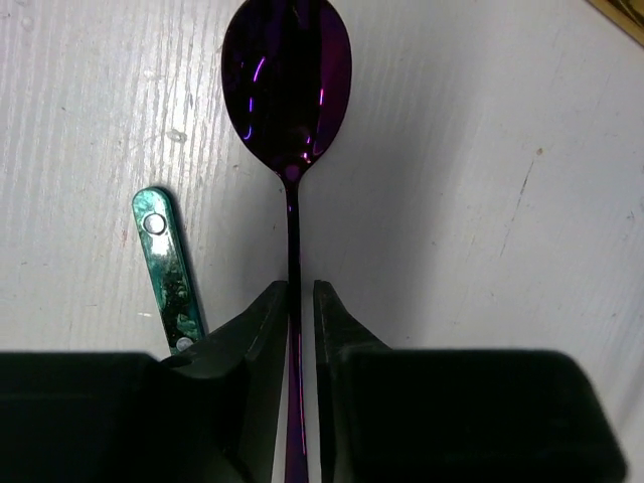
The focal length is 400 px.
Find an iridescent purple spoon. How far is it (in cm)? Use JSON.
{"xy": [288, 82], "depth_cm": 12.2}
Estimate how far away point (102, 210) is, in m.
0.134
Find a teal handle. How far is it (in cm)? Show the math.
Location: (166, 268)
Edges: (149, 274), (188, 264)
Size in the image = √((188 − 149)² + (274 − 264)²) = 40 px
Actual size ≈ 1.4 cm
Distance = focal length × actual size / size in the image = 400 × 1.4 / 40 = 14.0 cm
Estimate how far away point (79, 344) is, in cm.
14.5
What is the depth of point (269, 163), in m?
0.130
